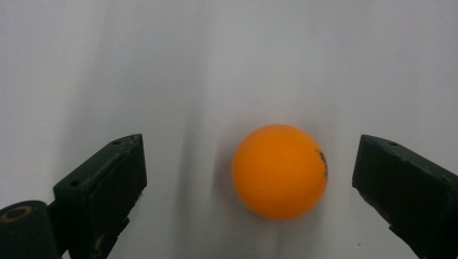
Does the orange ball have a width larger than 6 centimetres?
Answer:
nope
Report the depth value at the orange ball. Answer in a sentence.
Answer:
The orange ball has a depth from the camera of 8.8 centimetres.
